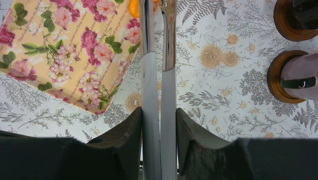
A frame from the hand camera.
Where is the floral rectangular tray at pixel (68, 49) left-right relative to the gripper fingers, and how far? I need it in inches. left 6.5 inches
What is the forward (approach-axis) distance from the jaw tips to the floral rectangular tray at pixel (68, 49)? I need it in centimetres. 16.0 centimetres
